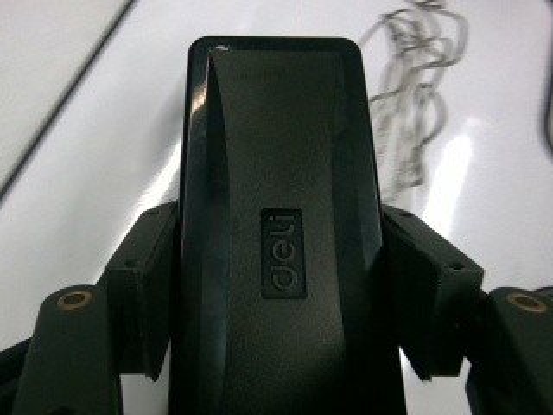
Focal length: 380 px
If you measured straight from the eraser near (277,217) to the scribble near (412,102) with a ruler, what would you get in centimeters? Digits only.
8.6

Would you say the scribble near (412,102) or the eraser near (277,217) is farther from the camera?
scribble

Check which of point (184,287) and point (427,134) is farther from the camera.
point (427,134)

